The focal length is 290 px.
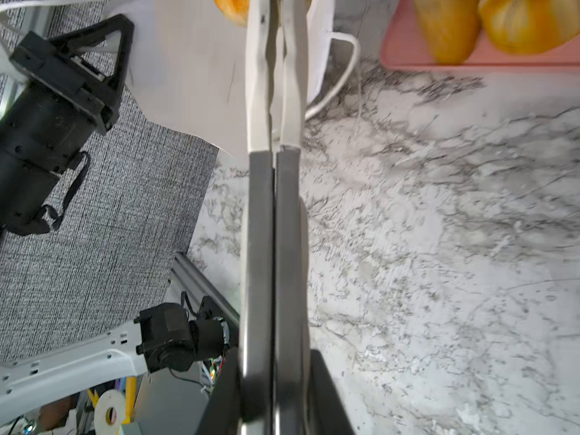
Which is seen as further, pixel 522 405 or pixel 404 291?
pixel 404 291

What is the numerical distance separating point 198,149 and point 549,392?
73.1 centimetres

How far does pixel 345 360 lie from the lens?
352 mm

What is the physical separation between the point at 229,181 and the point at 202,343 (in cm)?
31.2

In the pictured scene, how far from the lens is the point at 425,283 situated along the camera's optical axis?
0.998 feet

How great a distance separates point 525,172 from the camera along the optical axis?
0.855 feet

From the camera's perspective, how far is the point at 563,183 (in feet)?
0.794

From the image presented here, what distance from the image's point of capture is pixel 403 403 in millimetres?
299

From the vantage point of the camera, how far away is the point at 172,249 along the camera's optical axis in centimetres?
75.7

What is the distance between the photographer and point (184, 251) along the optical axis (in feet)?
2.551

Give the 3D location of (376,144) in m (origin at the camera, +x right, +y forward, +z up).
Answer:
(0.112, 0.377, 0.091)

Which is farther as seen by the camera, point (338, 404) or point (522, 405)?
point (522, 405)

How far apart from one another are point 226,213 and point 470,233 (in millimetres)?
455

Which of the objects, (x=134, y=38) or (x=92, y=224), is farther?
(x=92, y=224)

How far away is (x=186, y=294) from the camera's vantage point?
2.154ft

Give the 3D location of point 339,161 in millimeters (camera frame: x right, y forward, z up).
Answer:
(70, 416, 78)

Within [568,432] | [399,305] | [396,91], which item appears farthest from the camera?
[396,91]

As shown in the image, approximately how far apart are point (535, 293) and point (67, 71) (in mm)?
420

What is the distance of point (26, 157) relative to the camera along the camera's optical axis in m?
0.217

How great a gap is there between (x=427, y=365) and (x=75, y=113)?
0.388 m

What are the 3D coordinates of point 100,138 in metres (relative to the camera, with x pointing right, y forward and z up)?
(-0.416, 0.601, 0.162)

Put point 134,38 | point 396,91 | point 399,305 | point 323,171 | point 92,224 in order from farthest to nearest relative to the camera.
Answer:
point 92,224, point 323,171, point 396,91, point 399,305, point 134,38

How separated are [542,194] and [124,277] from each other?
0.785 meters
